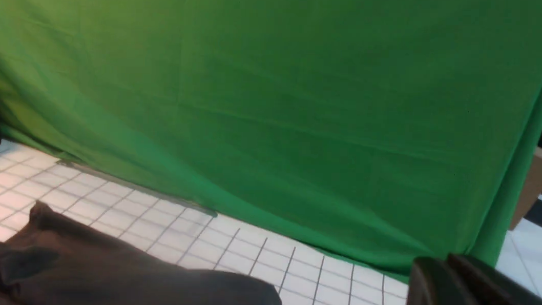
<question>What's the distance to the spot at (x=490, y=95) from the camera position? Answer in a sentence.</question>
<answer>It's 63.0 centimetres away.</answer>
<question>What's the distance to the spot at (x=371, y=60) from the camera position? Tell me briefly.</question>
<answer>Maybe 64.8 centimetres.</answer>
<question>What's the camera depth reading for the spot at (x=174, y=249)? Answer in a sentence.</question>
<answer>It's roughly 67.0 centimetres from the lens.</answer>
